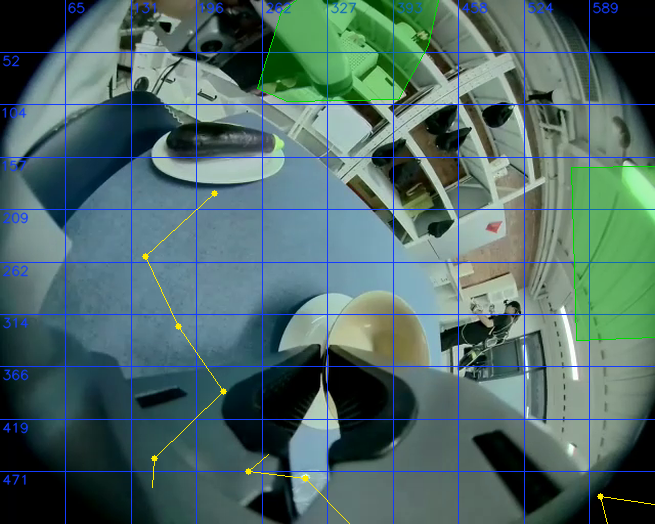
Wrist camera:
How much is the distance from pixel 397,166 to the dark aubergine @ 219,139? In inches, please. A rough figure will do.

46

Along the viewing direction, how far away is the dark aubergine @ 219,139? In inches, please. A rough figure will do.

4

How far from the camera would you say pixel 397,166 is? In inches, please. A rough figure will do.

37

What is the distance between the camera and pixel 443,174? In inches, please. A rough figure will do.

52

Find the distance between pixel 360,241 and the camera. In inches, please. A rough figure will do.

11

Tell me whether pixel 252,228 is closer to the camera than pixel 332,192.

Yes

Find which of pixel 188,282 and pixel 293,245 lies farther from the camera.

pixel 293,245

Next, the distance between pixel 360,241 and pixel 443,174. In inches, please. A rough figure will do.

74

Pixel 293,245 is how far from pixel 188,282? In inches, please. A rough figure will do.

5

